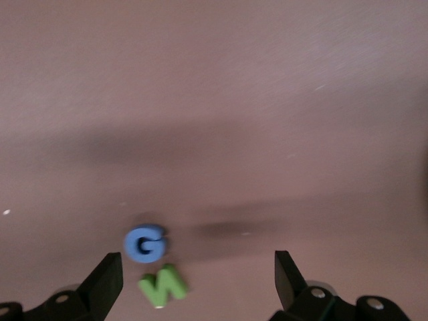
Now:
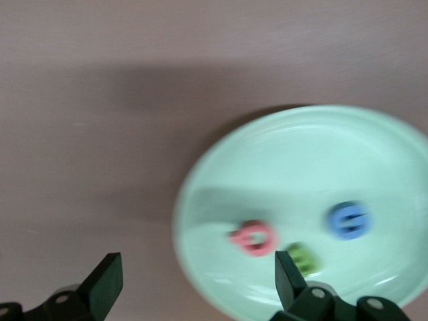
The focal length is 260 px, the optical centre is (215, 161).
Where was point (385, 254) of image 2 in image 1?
out of view
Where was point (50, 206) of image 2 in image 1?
[275, 196]
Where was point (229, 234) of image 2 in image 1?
out of view
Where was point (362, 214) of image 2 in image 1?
out of view
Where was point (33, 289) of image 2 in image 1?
[238, 310]
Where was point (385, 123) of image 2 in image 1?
out of view
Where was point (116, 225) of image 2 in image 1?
[355, 204]
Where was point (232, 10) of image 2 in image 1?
out of view
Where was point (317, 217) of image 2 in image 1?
out of view
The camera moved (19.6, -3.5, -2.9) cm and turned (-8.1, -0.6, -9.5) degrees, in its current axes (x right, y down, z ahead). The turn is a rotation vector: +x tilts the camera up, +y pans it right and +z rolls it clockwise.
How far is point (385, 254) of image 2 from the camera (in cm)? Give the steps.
In image 1: out of view, so can't triangulate
Depth by eye ≈ 20.9 cm
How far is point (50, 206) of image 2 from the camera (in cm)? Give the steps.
In image 1: (275, 196)
Lens distortion: small
Without the rotation = (275, 196) rotated by (8.1, 0.6, 9.5) degrees = (274, 169)
Shift in x = 274 - 50 = 224 px
Pixels from centre = 274 - 215 = 59 px
Depth = (focal length × move right - pixels from centre × move ahead) / shift = (260 × 19.6 - 59 × (-2.9)) / 224 = (5096 - (-171.1)) / 224 = 5267.1 / 224 = 23.5 cm
